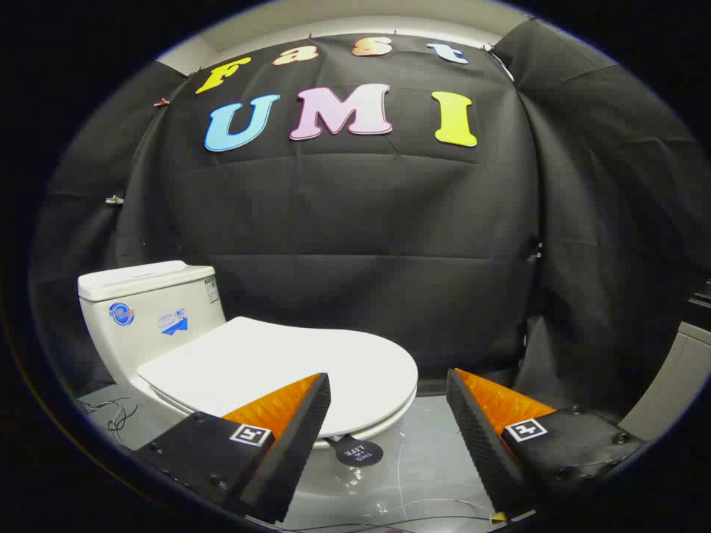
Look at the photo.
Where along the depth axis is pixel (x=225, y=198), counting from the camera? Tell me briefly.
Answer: 29.6 inches or so.
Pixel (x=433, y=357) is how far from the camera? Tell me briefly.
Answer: Close to 30.9 inches.
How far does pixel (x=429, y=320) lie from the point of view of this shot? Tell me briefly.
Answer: Estimated at 30.3 inches.
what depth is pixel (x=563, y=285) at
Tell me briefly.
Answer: It's about 23.4 inches away.
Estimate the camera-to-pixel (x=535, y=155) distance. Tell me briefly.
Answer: Roughly 26.9 inches.
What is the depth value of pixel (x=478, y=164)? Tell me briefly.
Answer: I'd estimate 28.1 inches.
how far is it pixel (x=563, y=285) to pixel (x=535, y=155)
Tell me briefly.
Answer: Close to 24.2 inches.
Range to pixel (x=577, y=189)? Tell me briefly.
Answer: Roughly 20.5 inches from the viewpoint.
